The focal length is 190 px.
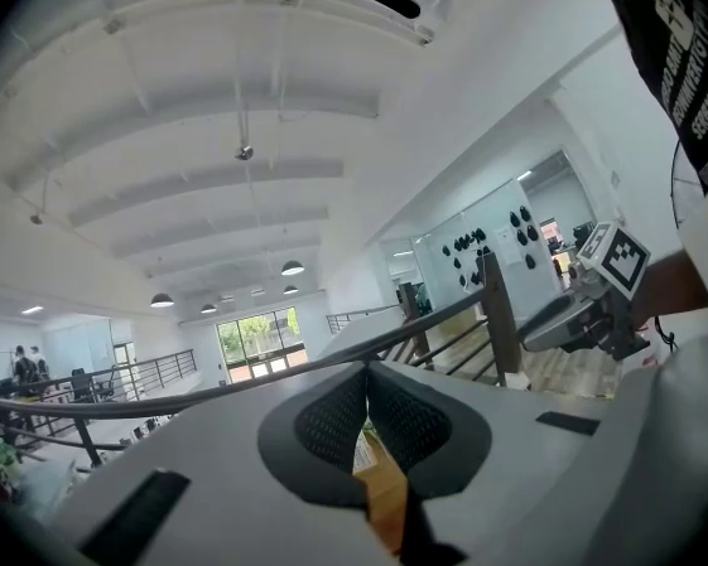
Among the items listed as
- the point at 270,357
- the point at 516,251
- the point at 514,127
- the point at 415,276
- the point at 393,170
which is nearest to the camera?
the point at 514,127

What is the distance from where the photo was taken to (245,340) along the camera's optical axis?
5.857 m

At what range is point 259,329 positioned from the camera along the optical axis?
600.6 cm

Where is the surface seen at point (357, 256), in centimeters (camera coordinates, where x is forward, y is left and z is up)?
(412.4, -8.1, 57.9)

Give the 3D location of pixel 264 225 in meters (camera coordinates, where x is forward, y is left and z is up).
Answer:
(4.087, 2.089, 1.324)

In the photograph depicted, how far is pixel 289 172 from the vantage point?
294.8cm

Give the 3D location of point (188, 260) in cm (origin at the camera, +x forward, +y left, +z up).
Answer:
(425.1, 448.1, 54.4)

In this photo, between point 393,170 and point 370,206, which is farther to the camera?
point 370,206

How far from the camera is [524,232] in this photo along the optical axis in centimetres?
232.9

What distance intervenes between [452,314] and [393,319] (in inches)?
60.12

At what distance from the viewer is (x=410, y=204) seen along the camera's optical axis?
222.1 cm

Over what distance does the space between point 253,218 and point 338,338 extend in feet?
11.289

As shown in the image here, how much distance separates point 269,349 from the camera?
6.023 metres

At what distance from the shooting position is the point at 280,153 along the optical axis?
250.6cm

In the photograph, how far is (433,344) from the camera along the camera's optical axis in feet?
11.263

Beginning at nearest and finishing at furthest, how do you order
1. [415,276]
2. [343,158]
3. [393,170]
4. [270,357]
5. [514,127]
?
[514,127], [393,170], [343,158], [415,276], [270,357]

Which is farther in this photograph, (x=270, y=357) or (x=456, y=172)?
(x=270, y=357)

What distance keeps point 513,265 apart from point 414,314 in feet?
6.530

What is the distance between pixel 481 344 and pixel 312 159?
349.2cm

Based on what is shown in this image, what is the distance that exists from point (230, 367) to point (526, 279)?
8385 mm

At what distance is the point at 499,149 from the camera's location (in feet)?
4.475

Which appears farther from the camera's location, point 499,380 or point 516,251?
point 516,251

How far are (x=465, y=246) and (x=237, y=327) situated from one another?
23.193ft
